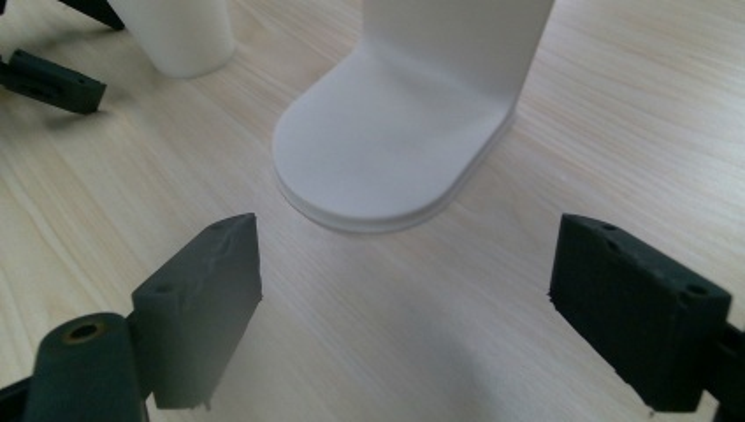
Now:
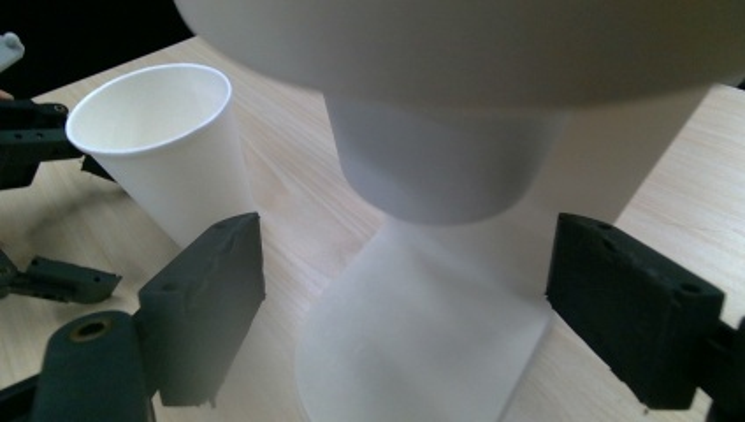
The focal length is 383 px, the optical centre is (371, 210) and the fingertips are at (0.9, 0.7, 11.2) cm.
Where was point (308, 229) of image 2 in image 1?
[285, 57]
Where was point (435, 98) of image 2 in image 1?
out of view
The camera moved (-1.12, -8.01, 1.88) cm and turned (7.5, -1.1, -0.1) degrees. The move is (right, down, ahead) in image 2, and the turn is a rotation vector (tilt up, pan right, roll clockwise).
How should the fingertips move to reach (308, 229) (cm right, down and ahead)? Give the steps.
Match in image 1: (285, 57)
Lens distortion: small
Corrected for the turn = (285, 57) rotated by (-7.5, 1.1, 0.1) degrees = (296, 113)
Disparity in y = 113 - 229 = -116 px
Pixels from centre = 113 - 210 = -97 px
Depth = (focal length · move down - pixels from centre · move ahead) / disparity = (383 · (-8.01) - (-97) · 1.88) / (-116) = (-3067.83 - (-182.36)) / (-116) = -2885.47 / (-116) = 24.9 cm
Right of the camera = (x - centre x) · depth / focal length = (308 - 371) · 24.9 / 383 = -4.1 cm
Down from the camera = (y - centre y) · depth / focal length = (229 - 210) · 24.9 / 383 = 1.2 cm
From the fingertips = (right, down, depth) - fingertips = (-4.1, 1.2, 24.9) - (0.9, 0.7, 11.2) = (-5.0, 0.5, 13.7) cm
Would closing now pinch that exact spot? no
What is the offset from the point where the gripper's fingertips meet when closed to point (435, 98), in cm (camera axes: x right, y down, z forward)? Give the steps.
Match in image 1: out of view, so can't triangulate
Estimated depth ≈ 8.7 cm
Right of the camera = (x - centre x) · depth / focal length = (435 - 371) · 8.7 / 383 = 1.5 cm
Down from the camera = (y - centre y) · depth / focal length = (98 - 210) · 8.7 / 383 = -2.5 cm
From the fingertips = (right, down, depth) - fingertips = (1.5, -2.5, 8.7) - (0.9, 0.7, 11.2) = (0.6, -3.2, -2.5) cm
Would closing now pinch that exact spot? no
